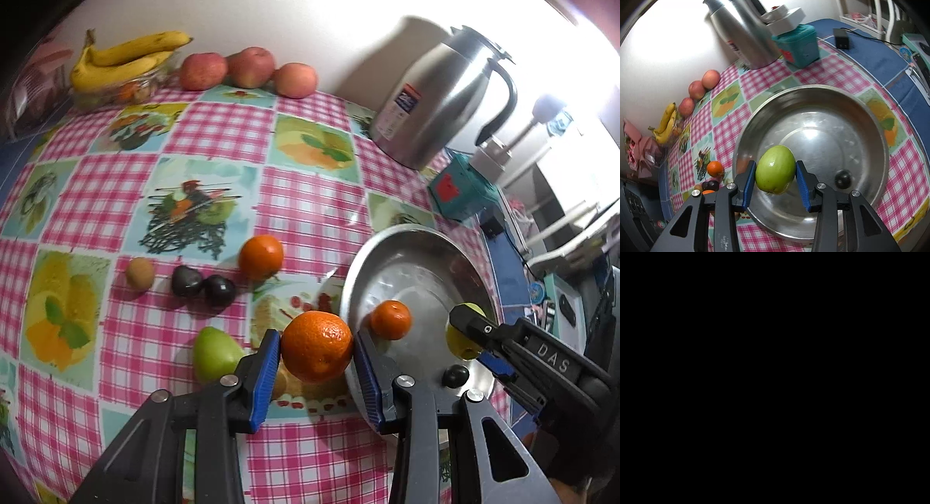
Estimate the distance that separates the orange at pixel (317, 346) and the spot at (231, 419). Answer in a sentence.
Going straight from the orange at pixel (317, 346) to the spot at (231, 419) covers 0.053 m.
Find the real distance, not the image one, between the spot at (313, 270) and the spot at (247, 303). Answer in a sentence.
Measured in 3D, the distance from the spot at (313, 270) to the spot at (247, 303) is 0.066 m.
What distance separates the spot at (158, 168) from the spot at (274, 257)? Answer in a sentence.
Taking depth into account, the spot at (158, 168) and the spot at (274, 257) are 0.171 m apart.
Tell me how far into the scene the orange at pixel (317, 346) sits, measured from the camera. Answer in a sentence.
Looking through the camera, the orange at pixel (317, 346) is about 0.104 m away.
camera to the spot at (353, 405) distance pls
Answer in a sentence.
From the lens, the spot at (353, 405) is about 0.181 m away.
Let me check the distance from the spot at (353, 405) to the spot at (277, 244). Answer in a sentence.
The direct distance between the spot at (353, 405) and the spot at (277, 244) works out to 0.149 m.
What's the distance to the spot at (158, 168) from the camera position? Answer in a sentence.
Looking through the camera, the spot at (158, 168) is about 0.196 m away.
